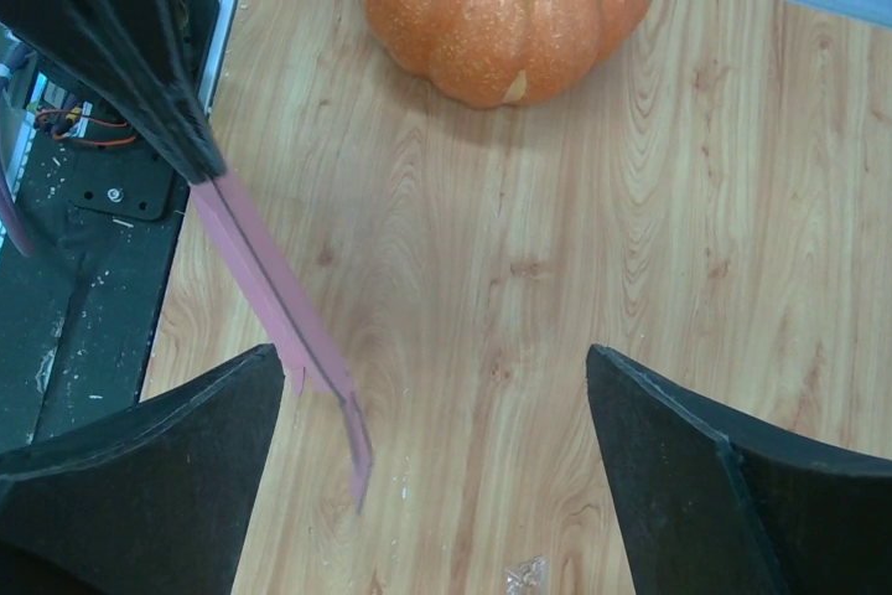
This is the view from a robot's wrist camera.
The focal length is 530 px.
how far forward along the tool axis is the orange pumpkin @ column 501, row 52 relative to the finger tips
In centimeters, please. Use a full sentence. The axial distance from the jaws to the orange pumpkin @ column 501, row 52 is 27.0cm.
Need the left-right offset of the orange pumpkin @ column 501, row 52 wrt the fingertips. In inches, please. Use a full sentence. For the fingers to line up with the orange pumpkin @ column 501, row 52, the hand should shift 1.9in to the right.
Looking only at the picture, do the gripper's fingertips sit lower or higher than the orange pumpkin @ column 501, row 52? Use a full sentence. The gripper's fingertips are lower in the picture.
